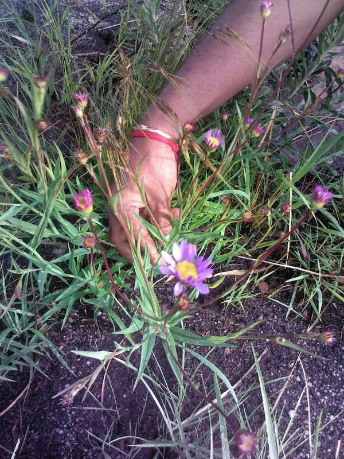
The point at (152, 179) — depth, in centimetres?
About 60.2 cm.

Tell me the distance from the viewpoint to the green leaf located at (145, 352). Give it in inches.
About 21.2 in from the camera.

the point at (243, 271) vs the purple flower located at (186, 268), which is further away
The point at (243, 271) is the more distant one.

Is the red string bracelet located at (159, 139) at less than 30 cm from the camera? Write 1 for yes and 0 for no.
0

